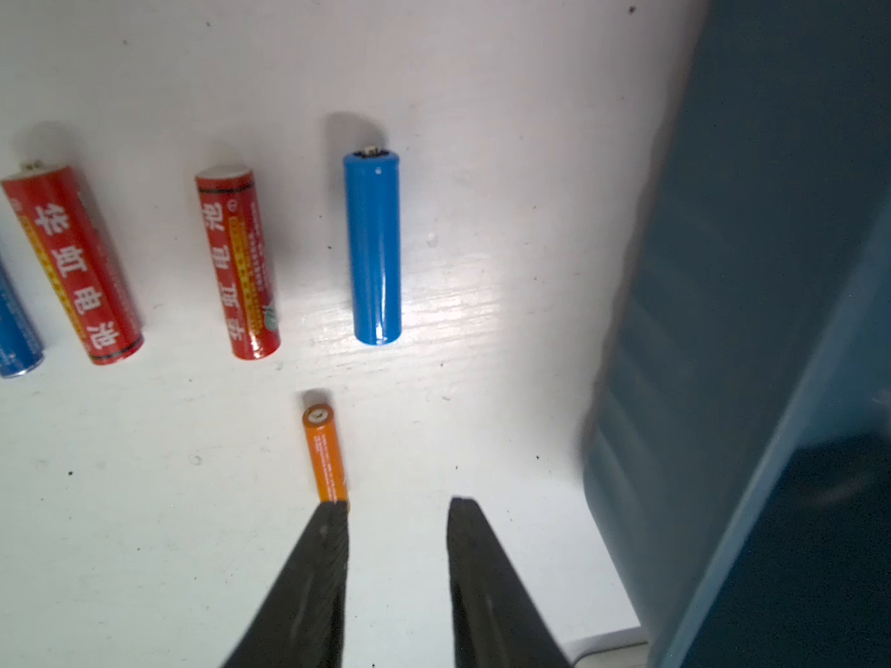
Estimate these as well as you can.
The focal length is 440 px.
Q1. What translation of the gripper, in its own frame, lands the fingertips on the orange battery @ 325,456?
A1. 2.5 cm to the left, 2.4 cm down, 3.8 cm forward

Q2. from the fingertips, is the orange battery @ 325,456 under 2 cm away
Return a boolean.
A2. False

